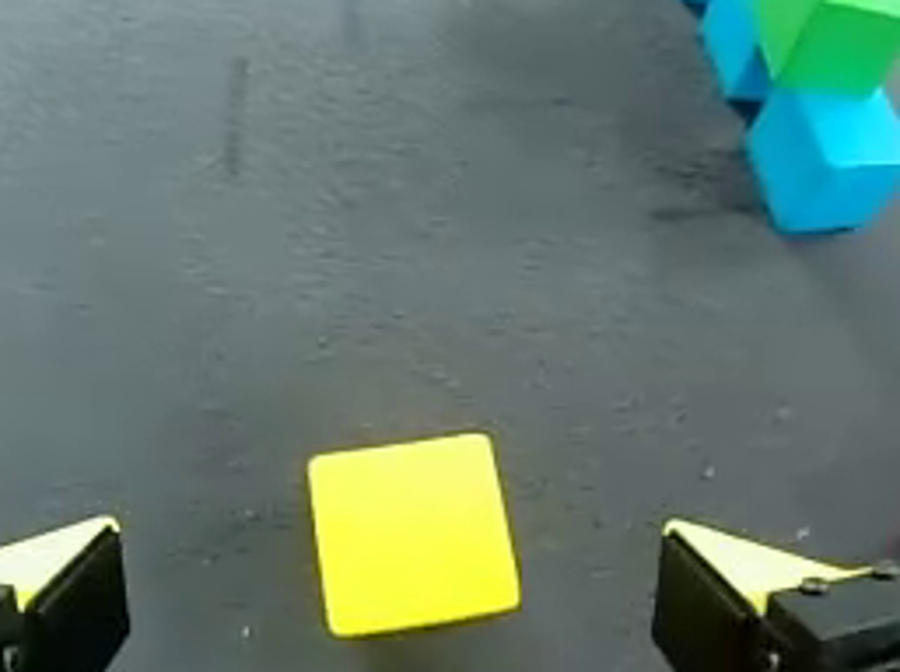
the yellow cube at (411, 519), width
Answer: approx. 0.030 meters
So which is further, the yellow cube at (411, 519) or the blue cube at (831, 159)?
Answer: the blue cube
